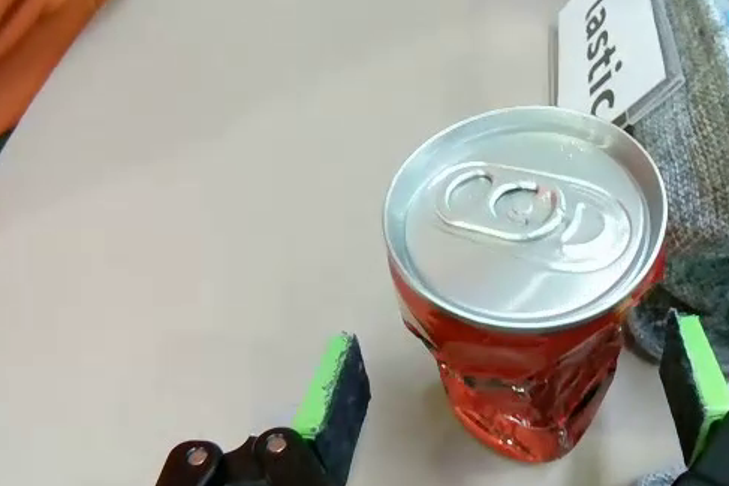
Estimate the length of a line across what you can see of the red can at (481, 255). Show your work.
True span ≈ 4.7 cm
Opposite edges: (383, 210), (622, 320)
Span in the image = sqrt((622 - 383)^2 + (320 - 210)^2) = 263 px
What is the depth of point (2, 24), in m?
0.25
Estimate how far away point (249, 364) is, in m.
0.19
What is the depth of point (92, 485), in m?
0.16
